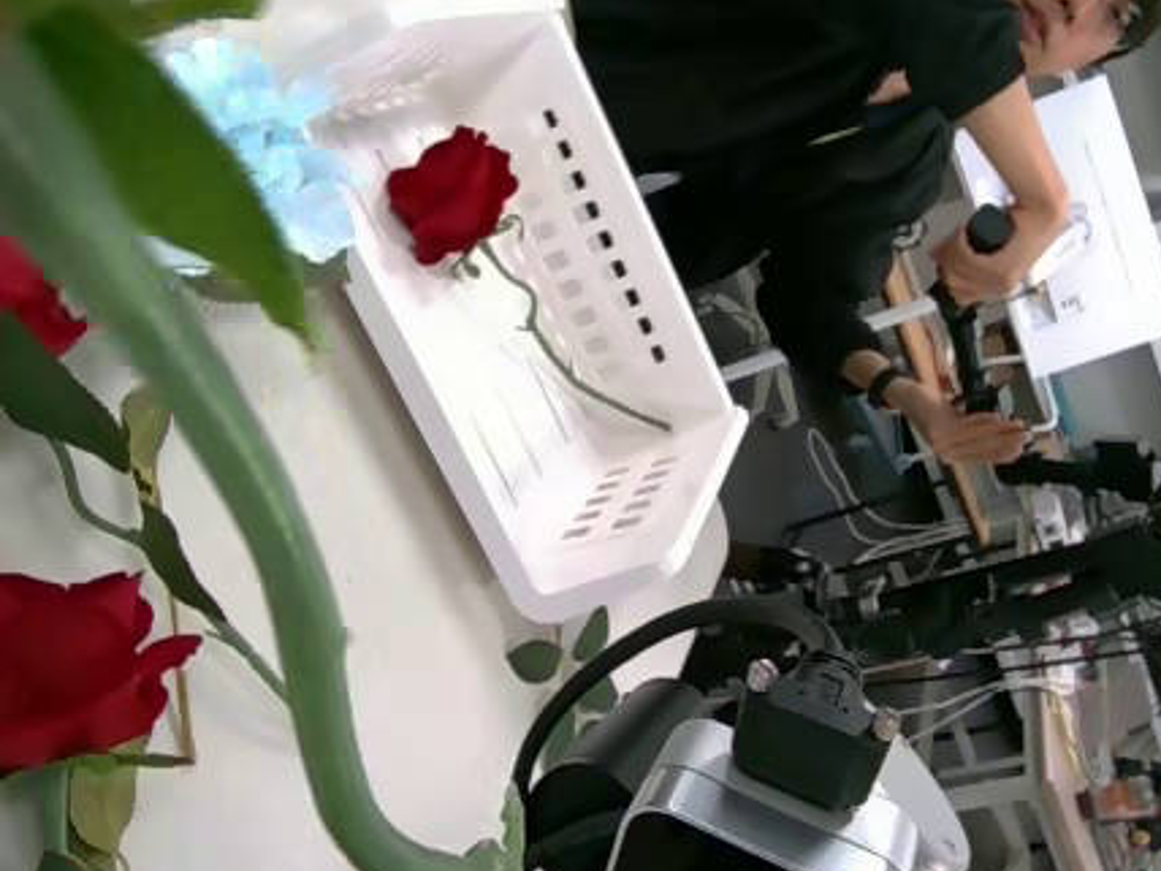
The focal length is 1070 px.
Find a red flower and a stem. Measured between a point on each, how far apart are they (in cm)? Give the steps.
Red flower: at (66, 671), depth ≈ 33.8 cm
Stem: at (530, 321), depth ≈ 81.8 cm
Gap in the image plane ≈ 18.0 cm
Depth gap = 81.8 − 33.8 = 48.0 cm
Straight-line distance = √(gap in the image plane² + depth gap²) = √(18.0² + 48.0²) = 51.3 cm
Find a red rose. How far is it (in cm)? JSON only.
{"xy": [39, 305], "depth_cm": 37.6}
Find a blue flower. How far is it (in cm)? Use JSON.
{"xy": [310, 196], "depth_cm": 43.7}
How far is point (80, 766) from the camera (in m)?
0.35
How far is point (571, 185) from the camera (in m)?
0.82
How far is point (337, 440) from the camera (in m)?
0.58
